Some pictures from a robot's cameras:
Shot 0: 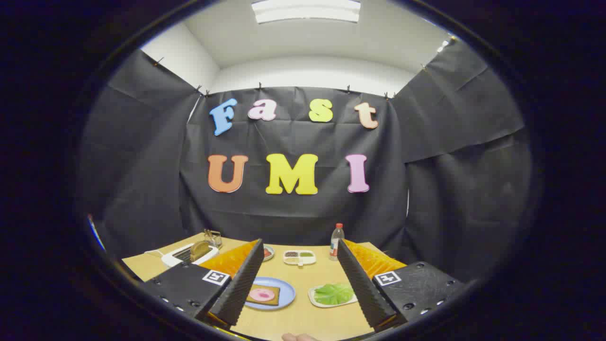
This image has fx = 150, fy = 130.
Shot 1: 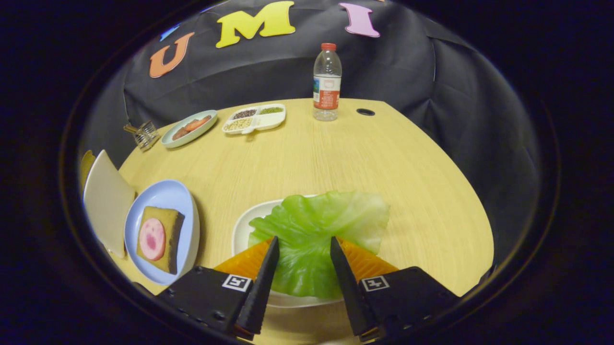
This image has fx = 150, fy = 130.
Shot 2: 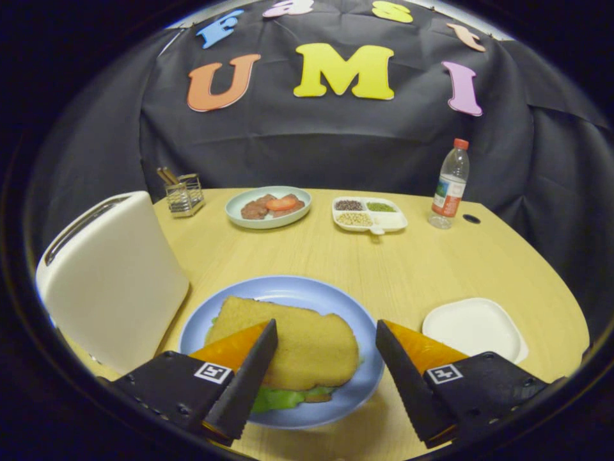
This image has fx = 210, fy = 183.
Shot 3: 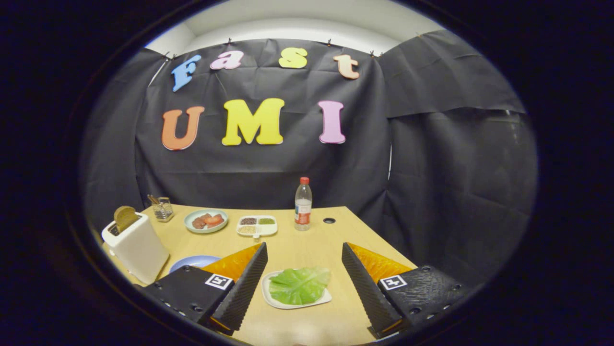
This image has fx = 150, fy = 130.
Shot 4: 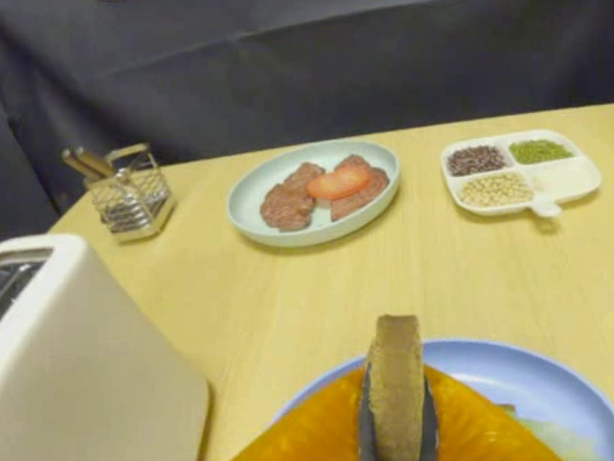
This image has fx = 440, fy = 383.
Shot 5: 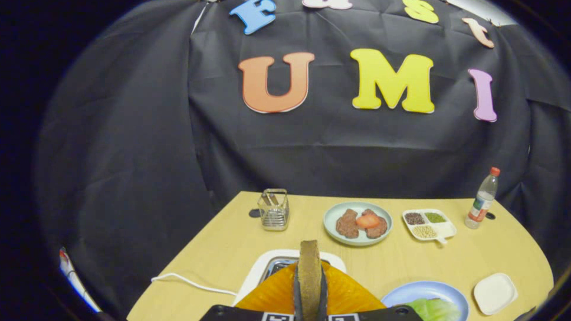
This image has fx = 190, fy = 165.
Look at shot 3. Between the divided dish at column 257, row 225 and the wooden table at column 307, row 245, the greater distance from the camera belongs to the divided dish.
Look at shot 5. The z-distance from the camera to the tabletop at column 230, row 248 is 440 mm.
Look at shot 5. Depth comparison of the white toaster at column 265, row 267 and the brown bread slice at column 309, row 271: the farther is the white toaster.
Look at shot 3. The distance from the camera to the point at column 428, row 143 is 618 mm.
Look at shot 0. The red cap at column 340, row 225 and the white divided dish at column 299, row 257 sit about 278 mm from each other.
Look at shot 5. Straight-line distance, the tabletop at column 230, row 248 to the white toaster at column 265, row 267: 302 mm.
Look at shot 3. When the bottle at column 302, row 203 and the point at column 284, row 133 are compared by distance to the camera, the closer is the bottle at column 302, row 203.
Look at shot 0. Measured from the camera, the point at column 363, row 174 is 1046 mm away.
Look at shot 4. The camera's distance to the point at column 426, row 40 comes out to 629 mm.
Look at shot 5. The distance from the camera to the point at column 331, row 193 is 782 mm.
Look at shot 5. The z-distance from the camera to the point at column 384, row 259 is 339 mm.
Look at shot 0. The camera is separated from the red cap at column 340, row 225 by 650 mm.
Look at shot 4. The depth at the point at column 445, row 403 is 117 mm.
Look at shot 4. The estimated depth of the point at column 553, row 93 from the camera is 642 mm.
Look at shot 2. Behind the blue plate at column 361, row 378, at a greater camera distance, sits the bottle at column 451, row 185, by 215 mm.
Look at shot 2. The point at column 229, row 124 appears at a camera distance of 630 mm.
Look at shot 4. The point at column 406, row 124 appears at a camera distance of 722 mm.
